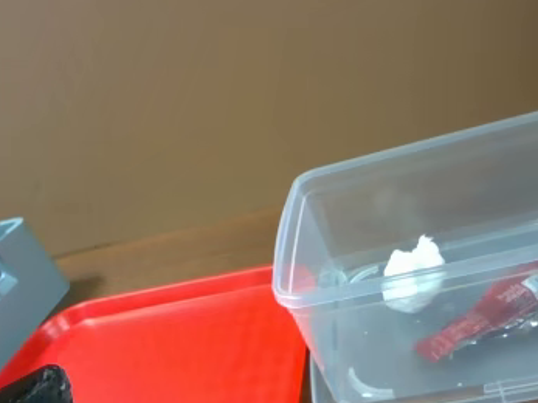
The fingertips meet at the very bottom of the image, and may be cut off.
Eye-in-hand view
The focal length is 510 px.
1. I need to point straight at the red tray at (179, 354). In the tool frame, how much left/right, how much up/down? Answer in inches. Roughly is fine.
Left by 5 inches / down by 9 inches
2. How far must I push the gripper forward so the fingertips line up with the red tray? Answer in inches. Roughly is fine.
10 inches
